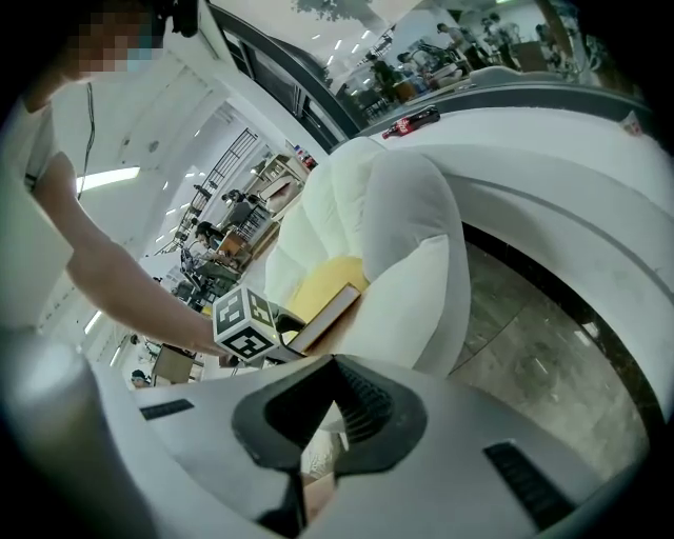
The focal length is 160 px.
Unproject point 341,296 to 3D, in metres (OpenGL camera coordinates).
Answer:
(0.007, -0.038, -0.284)

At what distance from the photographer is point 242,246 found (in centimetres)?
295.1

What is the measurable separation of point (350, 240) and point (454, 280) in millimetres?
422

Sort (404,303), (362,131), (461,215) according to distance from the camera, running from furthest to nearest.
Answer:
(362,131)
(461,215)
(404,303)

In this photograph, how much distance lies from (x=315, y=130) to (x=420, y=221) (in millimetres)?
2304

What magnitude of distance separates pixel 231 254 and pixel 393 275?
3.512 metres

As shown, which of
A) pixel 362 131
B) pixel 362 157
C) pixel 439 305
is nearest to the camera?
pixel 439 305

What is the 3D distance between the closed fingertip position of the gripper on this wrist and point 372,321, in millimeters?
129

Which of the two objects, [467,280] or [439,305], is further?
[467,280]

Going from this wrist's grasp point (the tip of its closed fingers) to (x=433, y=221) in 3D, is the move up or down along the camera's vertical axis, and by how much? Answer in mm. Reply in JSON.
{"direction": "up", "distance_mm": 127}

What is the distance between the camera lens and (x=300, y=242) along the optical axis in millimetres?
720

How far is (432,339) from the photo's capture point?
15.8cm

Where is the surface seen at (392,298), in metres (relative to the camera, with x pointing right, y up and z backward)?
(0.074, -0.031, -0.208)

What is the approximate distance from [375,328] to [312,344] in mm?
145

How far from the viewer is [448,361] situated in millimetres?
177

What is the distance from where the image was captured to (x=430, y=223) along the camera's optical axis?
0.635 feet

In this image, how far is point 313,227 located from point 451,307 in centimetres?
62.5

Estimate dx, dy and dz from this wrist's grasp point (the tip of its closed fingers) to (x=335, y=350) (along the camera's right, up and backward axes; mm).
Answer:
(3, -79, -159)

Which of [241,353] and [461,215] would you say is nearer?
[241,353]

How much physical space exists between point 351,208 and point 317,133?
204.0cm

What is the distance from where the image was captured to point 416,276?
187mm

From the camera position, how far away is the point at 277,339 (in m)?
0.207

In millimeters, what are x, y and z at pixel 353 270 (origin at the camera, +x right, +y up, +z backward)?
(51, 17, -512)

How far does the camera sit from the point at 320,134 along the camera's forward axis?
1.649 meters

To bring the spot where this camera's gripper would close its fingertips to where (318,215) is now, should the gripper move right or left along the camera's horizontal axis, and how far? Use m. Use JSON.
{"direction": "left", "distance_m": 0.069}

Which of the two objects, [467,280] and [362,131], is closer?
[467,280]

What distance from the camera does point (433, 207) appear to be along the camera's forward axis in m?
0.194
